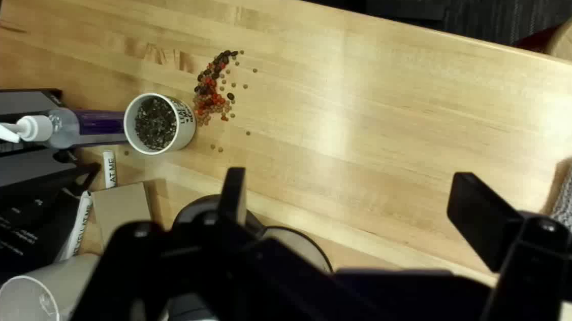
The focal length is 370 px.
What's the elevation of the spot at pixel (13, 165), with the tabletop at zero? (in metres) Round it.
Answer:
0.12
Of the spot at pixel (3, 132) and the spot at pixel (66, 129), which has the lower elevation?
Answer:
spot at pixel (66, 129)
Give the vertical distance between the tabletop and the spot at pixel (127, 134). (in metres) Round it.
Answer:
0.06
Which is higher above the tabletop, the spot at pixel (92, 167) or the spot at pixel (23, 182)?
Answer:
spot at pixel (23, 182)
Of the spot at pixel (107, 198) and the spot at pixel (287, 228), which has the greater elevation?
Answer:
spot at pixel (107, 198)
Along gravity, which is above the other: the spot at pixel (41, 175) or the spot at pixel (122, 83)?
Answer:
spot at pixel (41, 175)
